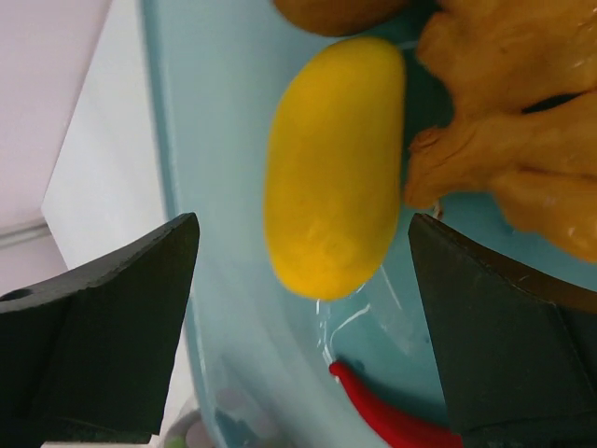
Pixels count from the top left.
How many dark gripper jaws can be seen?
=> Two
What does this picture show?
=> A gripper's two dark jaws are reaching over a blue-green surface holding several colourful items that look like produce.
How far is the yellow lemon-like fruit located at (334, 168) away from the red chili located at (392, 420)? Answer in a sentence.
=> The Euclidean distance from the yellow lemon-like fruit located at (334, 168) to the red chili located at (392, 420) measures 16.9 cm.
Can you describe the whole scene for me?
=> Two dark gripper jaws come in from the left and right, with a smooth yellow oblong object between them on a blue-green surface. A knobbly orange-brown item that looks like ginger root lies to the right, and a thin red chili-like item is near the bottom. A pale area lies beyond the surface on the left.
